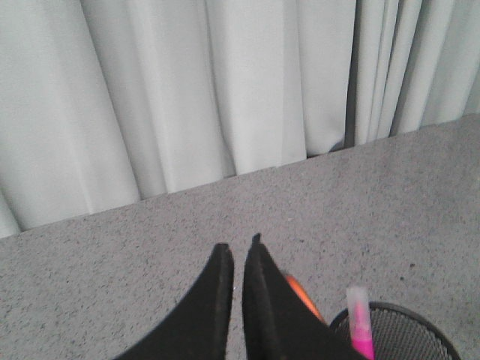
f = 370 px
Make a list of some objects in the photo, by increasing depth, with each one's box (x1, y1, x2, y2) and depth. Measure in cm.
1. pink marker: [346, 286, 374, 360]; 26.4 cm
2. black mesh cup: [330, 302, 460, 360]; 27.4 cm
3. white curtain: [0, 0, 480, 237]; 44.3 cm

